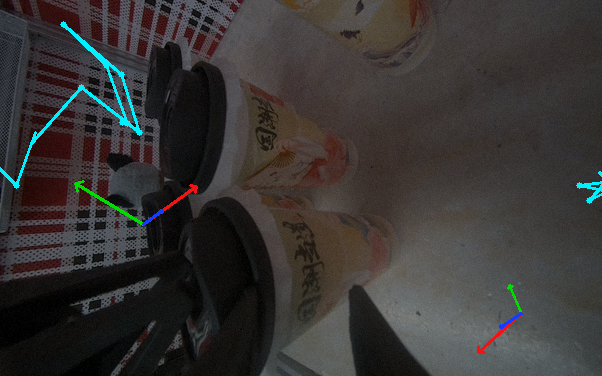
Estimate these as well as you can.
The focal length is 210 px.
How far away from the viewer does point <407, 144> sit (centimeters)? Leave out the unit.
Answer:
20.5
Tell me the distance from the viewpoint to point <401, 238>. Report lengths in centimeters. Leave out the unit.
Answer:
20.6
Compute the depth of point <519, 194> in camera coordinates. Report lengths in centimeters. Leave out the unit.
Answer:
15.1
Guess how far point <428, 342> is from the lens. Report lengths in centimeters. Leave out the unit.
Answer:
18.8
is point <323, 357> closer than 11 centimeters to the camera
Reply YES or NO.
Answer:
NO.
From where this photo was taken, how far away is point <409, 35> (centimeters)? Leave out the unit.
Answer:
18.4
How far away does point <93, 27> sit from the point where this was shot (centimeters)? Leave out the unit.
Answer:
58.5
